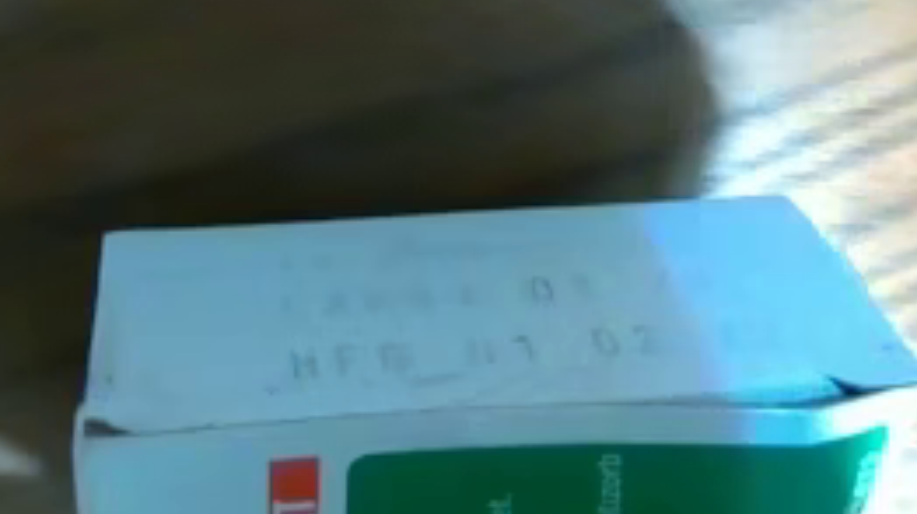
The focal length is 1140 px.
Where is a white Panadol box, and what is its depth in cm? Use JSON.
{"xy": [477, 438], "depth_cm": 6.0}
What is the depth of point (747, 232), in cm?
7.8
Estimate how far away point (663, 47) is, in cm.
8.6
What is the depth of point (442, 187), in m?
0.087
